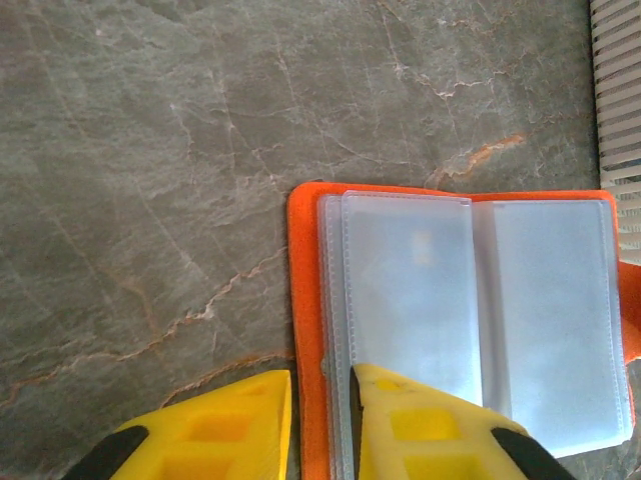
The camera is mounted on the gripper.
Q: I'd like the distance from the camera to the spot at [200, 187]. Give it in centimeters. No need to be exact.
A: About 10 cm from the camera.
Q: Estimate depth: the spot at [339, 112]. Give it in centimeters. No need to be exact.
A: The depth is 12 cm.
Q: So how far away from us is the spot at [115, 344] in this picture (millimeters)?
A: 82 mm.
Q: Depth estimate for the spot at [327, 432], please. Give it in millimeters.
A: It's roughly 105 mm from the lens.
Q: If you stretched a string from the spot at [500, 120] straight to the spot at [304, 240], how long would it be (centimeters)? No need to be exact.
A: I'd say 13 cm.
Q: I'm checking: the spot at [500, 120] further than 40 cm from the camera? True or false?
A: false
